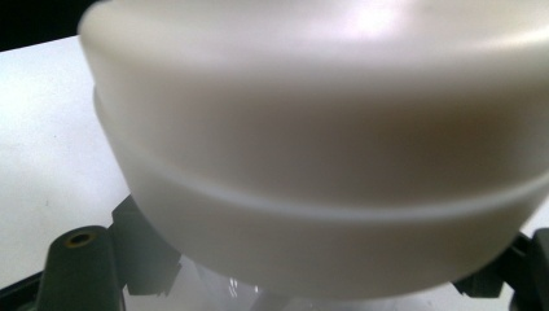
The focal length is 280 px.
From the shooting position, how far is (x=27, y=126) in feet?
0.69

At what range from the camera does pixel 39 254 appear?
0.436 feet

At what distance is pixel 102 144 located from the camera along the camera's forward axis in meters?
0.20

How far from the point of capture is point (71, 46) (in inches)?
13.21

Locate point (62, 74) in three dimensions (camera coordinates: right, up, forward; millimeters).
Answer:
(-209, 80, 276)

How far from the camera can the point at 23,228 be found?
0.469 ft

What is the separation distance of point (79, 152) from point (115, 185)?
0.05m

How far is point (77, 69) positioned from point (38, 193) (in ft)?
0.59

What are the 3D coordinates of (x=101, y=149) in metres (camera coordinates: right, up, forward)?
(-0.118, 0.004, 0.191)

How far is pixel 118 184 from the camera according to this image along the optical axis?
167 mm

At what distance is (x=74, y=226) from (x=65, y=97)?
15.1 centimetres

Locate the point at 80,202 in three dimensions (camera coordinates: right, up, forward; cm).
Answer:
(-10.8, -2.7, 15.6)

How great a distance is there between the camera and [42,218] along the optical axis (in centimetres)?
14.8

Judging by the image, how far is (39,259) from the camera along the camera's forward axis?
131mm

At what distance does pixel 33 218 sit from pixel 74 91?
0.15 m

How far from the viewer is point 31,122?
0.700 ft

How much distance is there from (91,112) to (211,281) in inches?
7.14
